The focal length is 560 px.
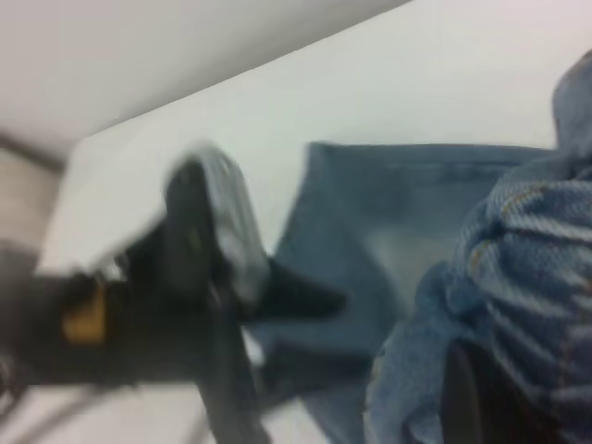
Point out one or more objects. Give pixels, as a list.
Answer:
- bunched waistband (528, 249)

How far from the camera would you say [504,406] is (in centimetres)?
9.5

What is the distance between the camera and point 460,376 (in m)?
0.114

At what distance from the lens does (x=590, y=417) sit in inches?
4.17

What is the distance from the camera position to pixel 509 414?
93 mm

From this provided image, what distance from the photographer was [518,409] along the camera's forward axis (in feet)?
0.309
